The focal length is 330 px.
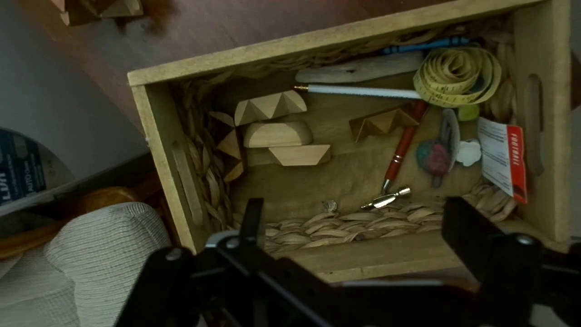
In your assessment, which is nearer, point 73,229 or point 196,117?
point 196,117

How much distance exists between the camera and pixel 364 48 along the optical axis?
28.2 centimetres

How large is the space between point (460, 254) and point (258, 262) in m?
0.094

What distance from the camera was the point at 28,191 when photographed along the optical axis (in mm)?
538

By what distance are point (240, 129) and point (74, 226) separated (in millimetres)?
419

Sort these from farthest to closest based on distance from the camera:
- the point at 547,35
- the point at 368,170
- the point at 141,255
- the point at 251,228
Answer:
the point at 141,255
the point at 368,170
the point at 547,35
the point at 251,228

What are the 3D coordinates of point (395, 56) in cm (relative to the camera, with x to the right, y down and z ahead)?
(9.7, -10.4, 31.3)

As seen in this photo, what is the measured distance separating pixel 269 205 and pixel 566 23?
0.295m

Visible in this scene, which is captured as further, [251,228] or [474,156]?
[474,156]

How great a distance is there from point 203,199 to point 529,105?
28.3 centimetres

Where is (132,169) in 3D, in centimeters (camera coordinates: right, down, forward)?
(-42.7, 0.8, 89.1)

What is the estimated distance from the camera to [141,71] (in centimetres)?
24.8

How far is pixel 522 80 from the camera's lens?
0.243 metres

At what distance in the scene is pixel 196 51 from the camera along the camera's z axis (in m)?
0.351

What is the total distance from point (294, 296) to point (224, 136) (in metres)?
0.293

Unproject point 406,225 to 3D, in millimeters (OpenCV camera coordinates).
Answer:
(108, 56, 317)

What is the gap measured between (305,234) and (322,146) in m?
0.094

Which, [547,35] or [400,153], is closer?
[547,35]

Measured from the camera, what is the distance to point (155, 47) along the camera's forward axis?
354 millimetres

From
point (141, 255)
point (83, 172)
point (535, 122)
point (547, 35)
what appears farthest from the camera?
point (83, 172)

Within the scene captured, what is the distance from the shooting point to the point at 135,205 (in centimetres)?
59.2

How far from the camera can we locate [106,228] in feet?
1.837

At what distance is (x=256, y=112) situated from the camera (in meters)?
0.350
